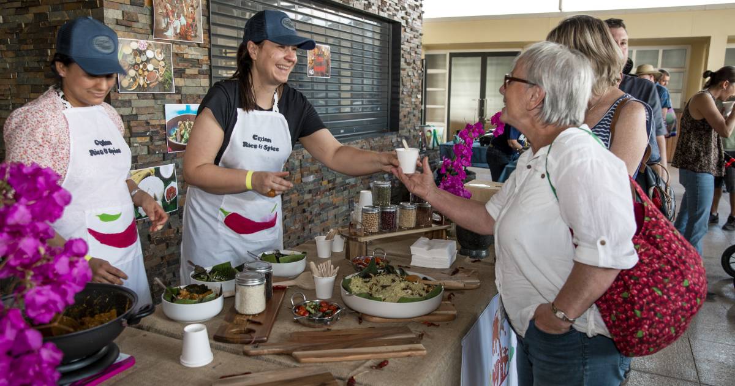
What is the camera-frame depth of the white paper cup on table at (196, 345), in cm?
146.0
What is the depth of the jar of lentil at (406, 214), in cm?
262.1
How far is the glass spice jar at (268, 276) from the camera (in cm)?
185.8
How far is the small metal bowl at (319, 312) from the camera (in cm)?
173.9
